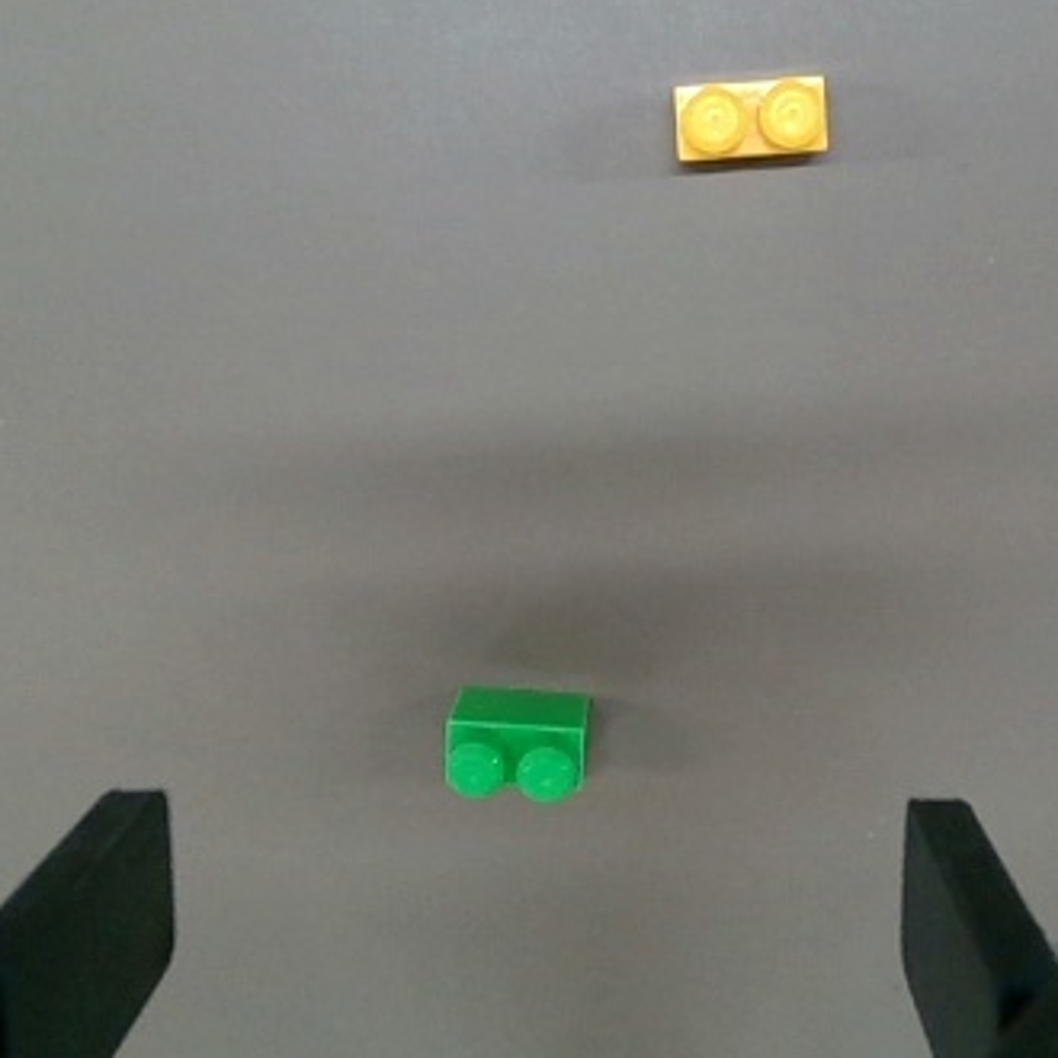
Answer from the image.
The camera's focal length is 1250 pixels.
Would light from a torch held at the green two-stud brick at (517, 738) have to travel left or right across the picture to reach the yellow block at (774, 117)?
right

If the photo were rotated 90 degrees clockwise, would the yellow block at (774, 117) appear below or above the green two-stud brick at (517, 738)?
below

